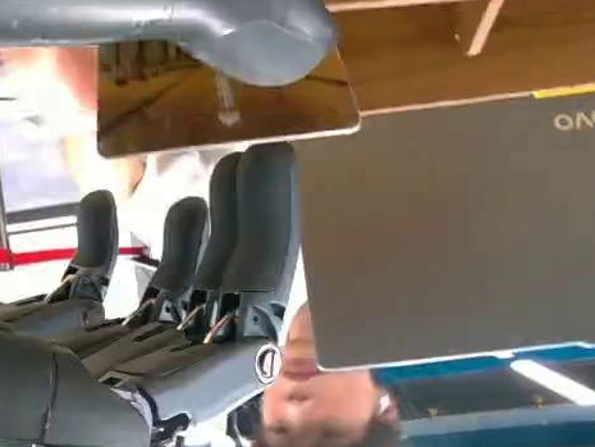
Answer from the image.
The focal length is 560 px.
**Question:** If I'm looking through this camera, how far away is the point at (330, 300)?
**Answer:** 29.8 centimetres

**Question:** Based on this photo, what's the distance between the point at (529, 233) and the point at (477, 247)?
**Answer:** 2.8 centimetres

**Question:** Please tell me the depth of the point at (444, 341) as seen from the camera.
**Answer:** 29.0 centimetres

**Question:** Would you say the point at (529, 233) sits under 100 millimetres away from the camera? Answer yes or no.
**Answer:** no

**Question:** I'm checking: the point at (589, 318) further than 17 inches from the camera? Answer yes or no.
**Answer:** no

